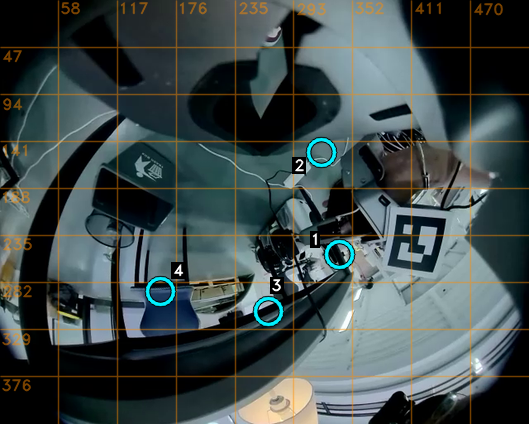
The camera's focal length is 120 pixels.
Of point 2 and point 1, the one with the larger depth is point 2.
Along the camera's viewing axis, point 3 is 644mm out.
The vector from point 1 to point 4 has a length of 1078mm.
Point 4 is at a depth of 550mm.
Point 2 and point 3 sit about 1111mm from each other.
